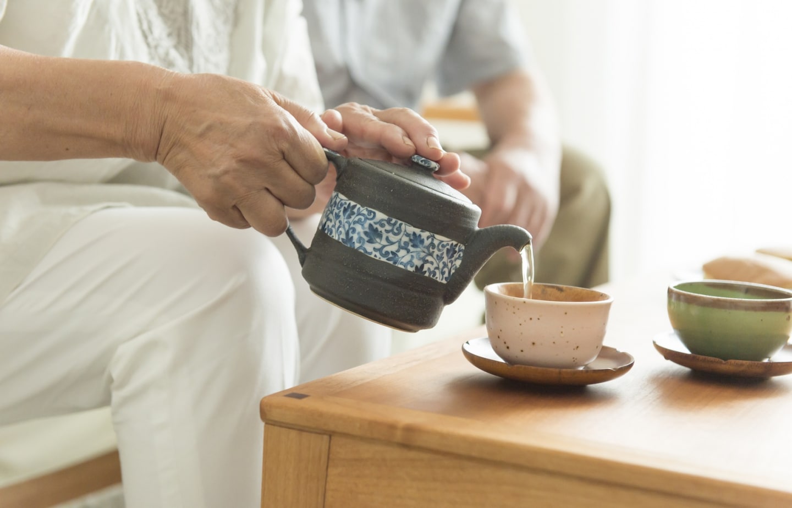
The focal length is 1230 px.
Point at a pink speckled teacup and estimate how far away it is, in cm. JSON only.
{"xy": [545, 323], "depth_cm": 85.8}
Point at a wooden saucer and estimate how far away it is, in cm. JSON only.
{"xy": [547, 375], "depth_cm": 85.2}
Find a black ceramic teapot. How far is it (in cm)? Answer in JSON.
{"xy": [397, 242], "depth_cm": 85.9}
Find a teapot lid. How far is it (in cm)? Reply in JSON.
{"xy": [408, 195], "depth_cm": 85.4}
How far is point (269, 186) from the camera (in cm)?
92.3
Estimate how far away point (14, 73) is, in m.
0.91
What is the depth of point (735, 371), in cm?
91.0
